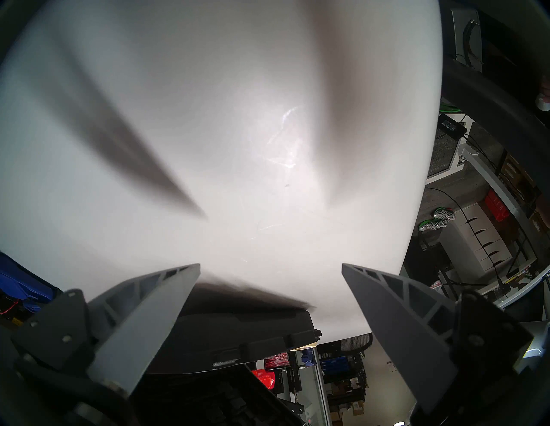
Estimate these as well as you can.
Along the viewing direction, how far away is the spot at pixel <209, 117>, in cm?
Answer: Approximately 9.1 cm
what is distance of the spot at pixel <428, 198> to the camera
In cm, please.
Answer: Approximately 170.2 cm
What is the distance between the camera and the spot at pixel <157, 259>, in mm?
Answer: Approximately 180 mm
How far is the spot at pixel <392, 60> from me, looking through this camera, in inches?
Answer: Approximately 3.1 in
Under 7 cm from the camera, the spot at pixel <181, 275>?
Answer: No
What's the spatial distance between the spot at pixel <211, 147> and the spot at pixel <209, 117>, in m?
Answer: Approximately 0.016 m
